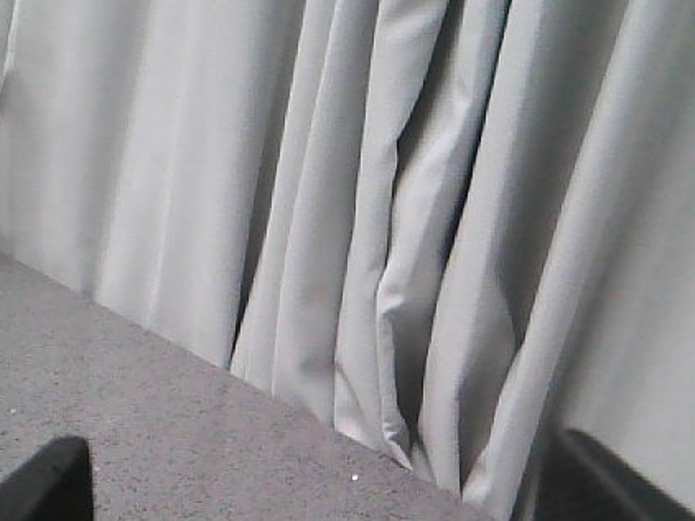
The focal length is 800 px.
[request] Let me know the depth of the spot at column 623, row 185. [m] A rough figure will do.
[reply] The camera is 0.55 meters from the spot at column 623, row 185.
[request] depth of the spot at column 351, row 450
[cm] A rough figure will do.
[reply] 67 centimeters from the camera.
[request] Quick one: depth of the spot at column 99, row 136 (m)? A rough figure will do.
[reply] Estimated at 0.82 meters.
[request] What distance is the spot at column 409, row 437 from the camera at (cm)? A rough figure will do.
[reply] 67 centimeters, roughly.
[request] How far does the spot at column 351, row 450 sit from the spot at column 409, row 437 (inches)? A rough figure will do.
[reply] Looks like 2 inches.
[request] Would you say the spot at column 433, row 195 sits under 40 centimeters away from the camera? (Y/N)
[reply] N
